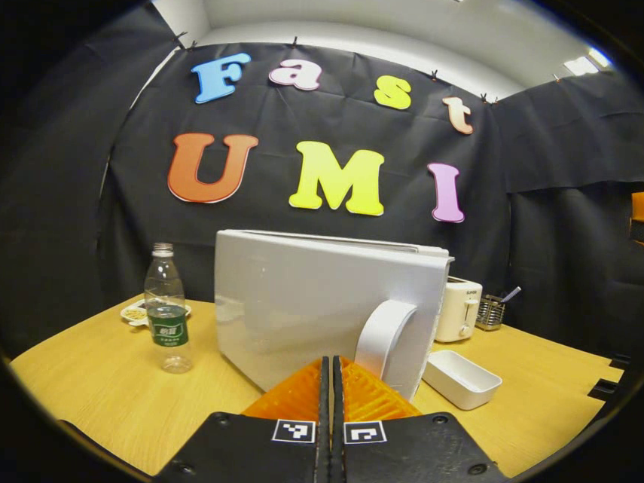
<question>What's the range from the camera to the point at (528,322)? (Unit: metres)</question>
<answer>0.743</answer>
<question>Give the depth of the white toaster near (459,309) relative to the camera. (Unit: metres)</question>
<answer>0.451</answer>
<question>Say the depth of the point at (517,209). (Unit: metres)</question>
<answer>0.867</answer>
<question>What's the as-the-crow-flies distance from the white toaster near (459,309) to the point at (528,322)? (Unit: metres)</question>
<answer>0.746</answer>
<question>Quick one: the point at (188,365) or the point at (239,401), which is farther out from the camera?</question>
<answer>point at (188,365)</answer>
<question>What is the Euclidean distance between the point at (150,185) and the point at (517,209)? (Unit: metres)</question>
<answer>1.544</answer>
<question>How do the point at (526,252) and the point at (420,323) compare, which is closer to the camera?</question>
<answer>point at (420,323)</answer>
